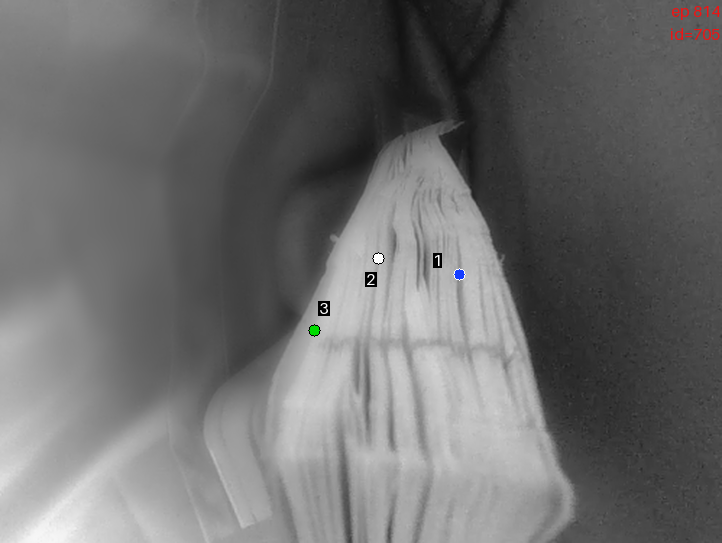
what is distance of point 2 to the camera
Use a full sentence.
The z-distance from the camera to point 2 is 7.5 cm.
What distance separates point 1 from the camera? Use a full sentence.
Seen from the camera, point 1 lies at a depth of 7.3 cm.
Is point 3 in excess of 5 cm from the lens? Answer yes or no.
yes
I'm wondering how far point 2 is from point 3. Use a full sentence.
The distance of point 3 from point 2 is about 1.4 cm.
